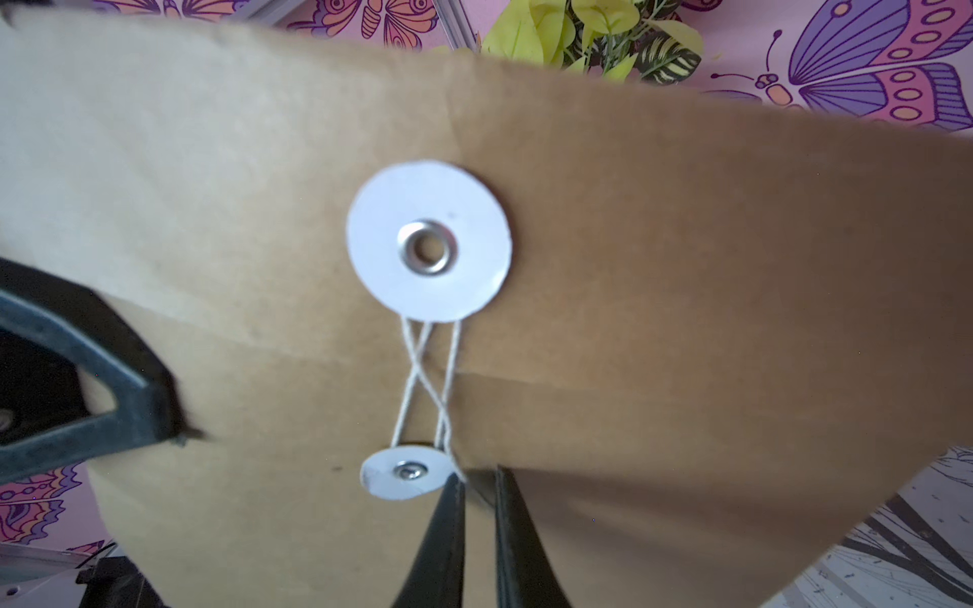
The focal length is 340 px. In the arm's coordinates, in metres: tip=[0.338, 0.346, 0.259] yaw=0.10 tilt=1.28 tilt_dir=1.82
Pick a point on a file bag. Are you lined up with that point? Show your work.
File bag: at (684, 236)
Going straight down, the gripper lands at: (480, 492)
Error right in the picture ≈ 0.061 m
Error up in the picture ≈ 0.015 m
Picture right, in the arm's axes = (cos(yaw), sin(yaw)) = (cos(0.10), sin(0.10)) = (0.995, 0.100)
Picture up, in the arm's axes = (-sin(yaw), cos(yaw)) = (-0.100, 0.995)
Move = error right * picture right + error up * picture up = 0.061 * (0.995, 0.100) + 0.015 * (-0.100, 0.995) = (0.059, 0.021) m
Goal = tip + move = (0.338, 0.346) + (0.059, 0.021) = (0.397, 0.367) m
Length of the move = sqrt(0.059^2 + 0.021^2) = 0.063 m
Lined up (within 0.02 m)? 0.063 >= 0.02, so no
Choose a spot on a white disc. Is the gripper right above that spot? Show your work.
White disc: at (429, 239)
Going straight down, the gripper lands at: (480, 492)
Error right in the picture ≈ 0.023 m, after correcting for the viewing angle (in raw pixels, the point is left of the landing spot)
Error up in the picture ≈ 0.015 m
Picture right, in the arm's axes = (cos(yaw), sin(yaw)) = (cos(0.10), sin(0.10)) = (0.995, 0.100)
Picture up, in the arm's axes = (-sin(yaw), cos(yaw)) = (-0.100, 0.995)
Move = error right * picture right + error up * picture up = 0.023 * (0.995, 0.100) + 0.015 * (-0.100, 0.995) = (0.021, 0.017) m
Goal = tip + move = (0.338, 0.346) + (0.021, 0.017) = (0.359, 0.363) m
Length of the move = sqrt(0.021^2 + 0.017^2) = 0.027 m
Lined up (within 0.02 m)? 0.027 >= 0.02, so no
